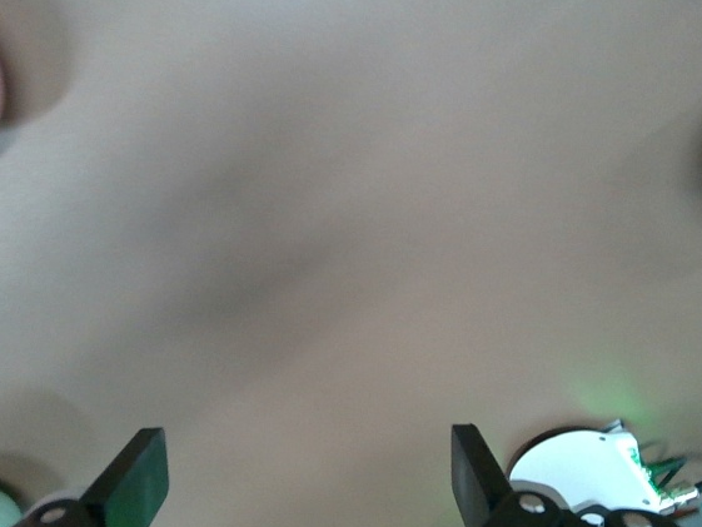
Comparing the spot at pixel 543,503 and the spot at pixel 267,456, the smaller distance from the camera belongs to the spot at pixel 543,503.
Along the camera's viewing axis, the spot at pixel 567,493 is 552 mm out.
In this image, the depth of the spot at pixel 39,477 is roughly 545 mm.
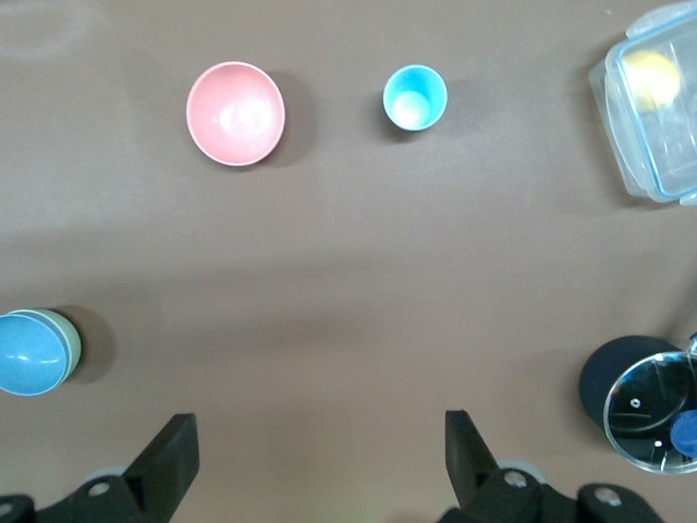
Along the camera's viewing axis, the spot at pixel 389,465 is 690 mm out.
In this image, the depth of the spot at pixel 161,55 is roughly 607 mm.
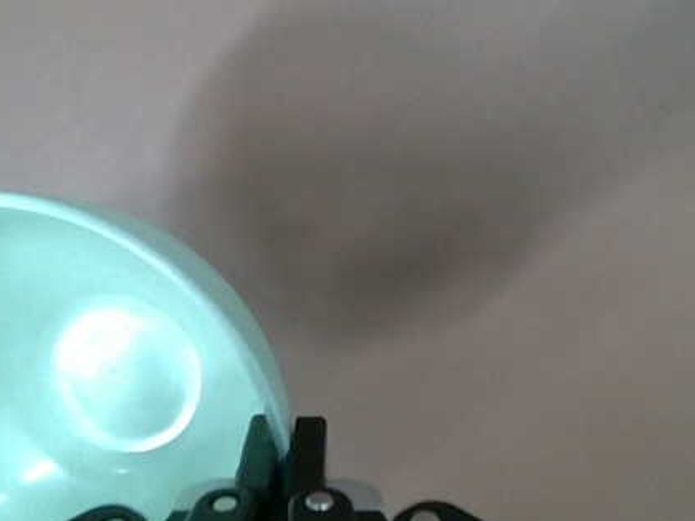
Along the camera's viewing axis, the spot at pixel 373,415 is 287 mm out.
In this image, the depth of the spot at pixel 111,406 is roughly 195 mm.
